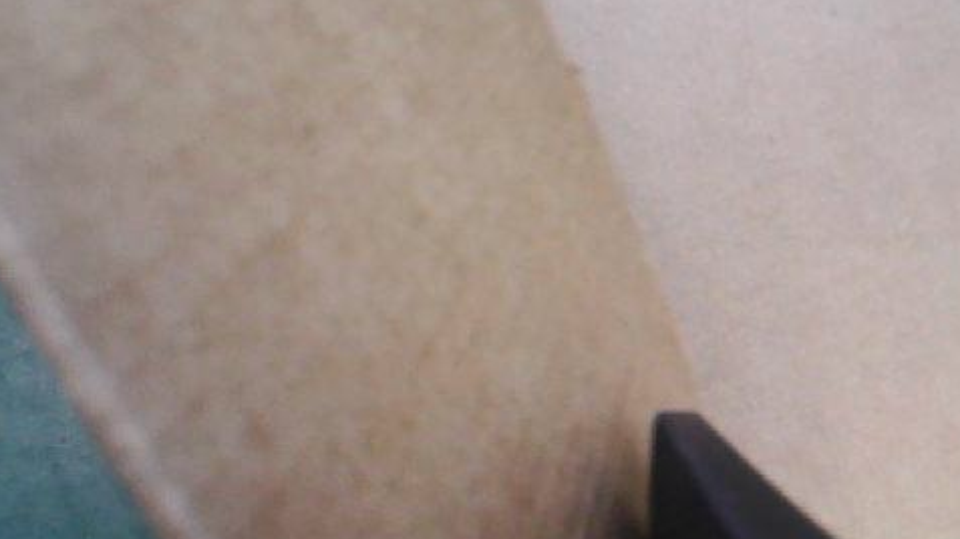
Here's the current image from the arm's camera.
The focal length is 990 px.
Q1. Quick one: lateral offset from the jaws to the box near (361, 262)?
A1. Left: 1.3 cm.

Q2. camera image wise should i go up or down to be aiming at the box near (361, 262)
A2. Up.

